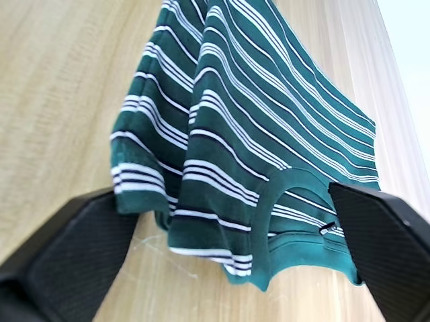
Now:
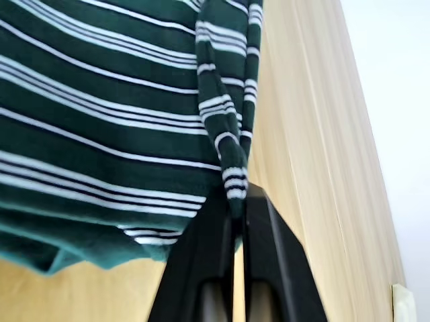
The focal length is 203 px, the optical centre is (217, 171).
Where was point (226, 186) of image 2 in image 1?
moved
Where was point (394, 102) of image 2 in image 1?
out of view
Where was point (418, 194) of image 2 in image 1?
out of view
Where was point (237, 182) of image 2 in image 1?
moved
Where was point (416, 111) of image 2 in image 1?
out of view
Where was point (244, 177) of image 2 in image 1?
moved
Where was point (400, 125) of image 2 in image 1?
out of view
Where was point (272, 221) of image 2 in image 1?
on the gripper
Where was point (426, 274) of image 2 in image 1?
out of view
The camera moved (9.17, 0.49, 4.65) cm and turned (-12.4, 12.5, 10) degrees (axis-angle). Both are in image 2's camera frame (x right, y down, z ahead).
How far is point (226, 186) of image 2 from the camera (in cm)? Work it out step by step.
Match in image 1: it moved, so can't triangulate
Depth ≈ 7.6 cm
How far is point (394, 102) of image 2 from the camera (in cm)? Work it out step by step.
Match in image 1: out of view, so can't triangulate
Depth ≈ 56.5 cm
